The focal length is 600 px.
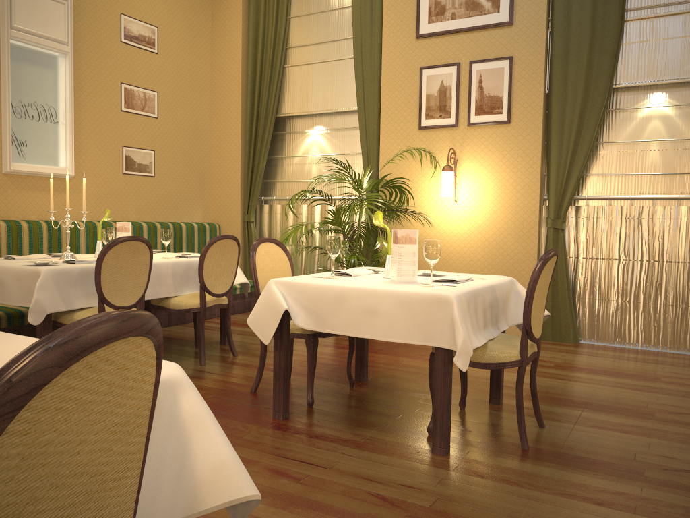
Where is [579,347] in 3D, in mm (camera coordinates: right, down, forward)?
(2078, 778, 5287)

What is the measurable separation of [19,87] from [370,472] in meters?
4.80

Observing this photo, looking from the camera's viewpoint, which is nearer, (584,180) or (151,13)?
(584,180)

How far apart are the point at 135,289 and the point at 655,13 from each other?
4741mm

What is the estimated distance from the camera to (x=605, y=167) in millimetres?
5415

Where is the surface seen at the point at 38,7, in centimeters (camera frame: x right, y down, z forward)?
(-274, -225, 535)

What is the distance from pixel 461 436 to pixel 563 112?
3.53 metres

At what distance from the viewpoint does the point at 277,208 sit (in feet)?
23.6

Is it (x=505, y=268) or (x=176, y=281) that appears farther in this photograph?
(x=505, y=268)

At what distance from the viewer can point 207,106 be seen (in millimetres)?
7347

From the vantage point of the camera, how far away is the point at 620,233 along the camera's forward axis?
5.34 m

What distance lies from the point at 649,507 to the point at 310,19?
6.01m

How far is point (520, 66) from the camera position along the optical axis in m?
5.52

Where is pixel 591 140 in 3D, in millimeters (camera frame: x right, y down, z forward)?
(2170, -1039, 5252)

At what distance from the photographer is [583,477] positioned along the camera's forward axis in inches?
100

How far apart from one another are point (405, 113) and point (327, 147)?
3.70ft

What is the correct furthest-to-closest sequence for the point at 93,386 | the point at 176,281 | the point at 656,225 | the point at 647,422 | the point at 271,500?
the point at 656,225, the point at 176,281, the point at 647,422, the point at 271,500, the point at 93,386

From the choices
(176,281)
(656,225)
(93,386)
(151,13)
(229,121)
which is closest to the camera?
(93,386)

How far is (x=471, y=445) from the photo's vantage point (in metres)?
2.88

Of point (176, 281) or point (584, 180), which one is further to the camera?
point (584, 180)

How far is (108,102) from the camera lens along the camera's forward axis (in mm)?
6102

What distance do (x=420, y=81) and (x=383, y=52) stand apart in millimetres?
546

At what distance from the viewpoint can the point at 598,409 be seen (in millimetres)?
3485
